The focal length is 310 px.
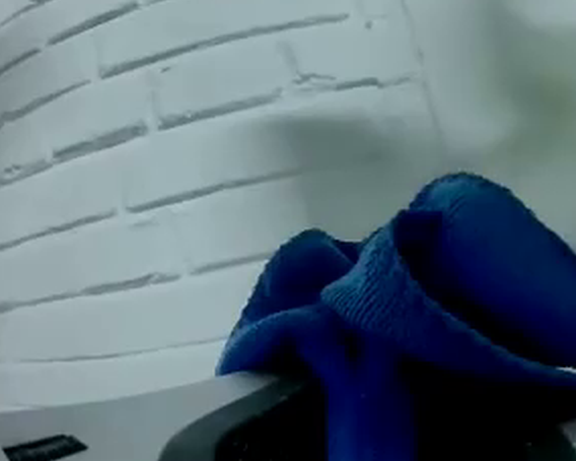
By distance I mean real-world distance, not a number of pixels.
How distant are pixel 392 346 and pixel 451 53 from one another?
281 millimetres

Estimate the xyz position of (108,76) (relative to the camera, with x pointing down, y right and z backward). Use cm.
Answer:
(-14.6, -18.7, -28.3)

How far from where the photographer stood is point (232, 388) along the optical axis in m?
0.08

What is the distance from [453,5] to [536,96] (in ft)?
0.42

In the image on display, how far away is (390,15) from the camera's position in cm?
23.7

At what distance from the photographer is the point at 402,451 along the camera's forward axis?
0.08m

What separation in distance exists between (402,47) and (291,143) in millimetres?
138

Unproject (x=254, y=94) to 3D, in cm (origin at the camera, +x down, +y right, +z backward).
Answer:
(-12.0, -3.4, -26.5)

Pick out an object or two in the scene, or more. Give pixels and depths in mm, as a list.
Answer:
- cloth (439, 279): 80 mm

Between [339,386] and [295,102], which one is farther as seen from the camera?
[295,102]

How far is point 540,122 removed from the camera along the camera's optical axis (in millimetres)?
227

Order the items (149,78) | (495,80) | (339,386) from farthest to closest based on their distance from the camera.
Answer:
(149,78) → (495,80) → (339,386)

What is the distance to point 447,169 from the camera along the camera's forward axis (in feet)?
0.82

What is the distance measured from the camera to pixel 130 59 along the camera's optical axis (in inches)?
10.93

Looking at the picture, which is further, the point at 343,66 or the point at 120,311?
the point at 120,311

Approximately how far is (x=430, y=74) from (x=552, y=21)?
0.576ft

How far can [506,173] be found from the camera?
0.24m

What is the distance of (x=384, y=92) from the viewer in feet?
0.81
